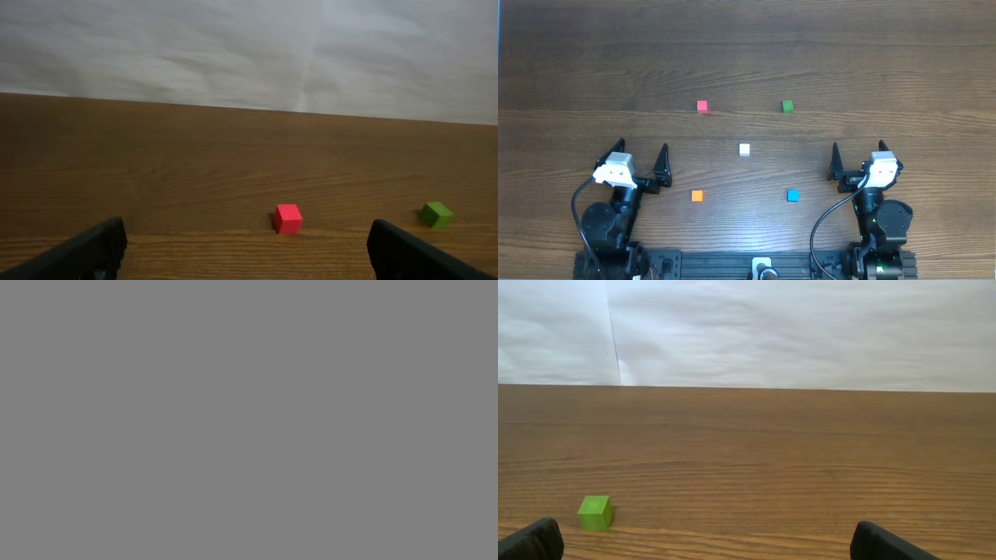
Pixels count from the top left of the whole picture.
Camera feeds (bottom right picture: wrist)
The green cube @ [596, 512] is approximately 3.6 cm in width.
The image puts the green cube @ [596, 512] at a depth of 30.7 cm.
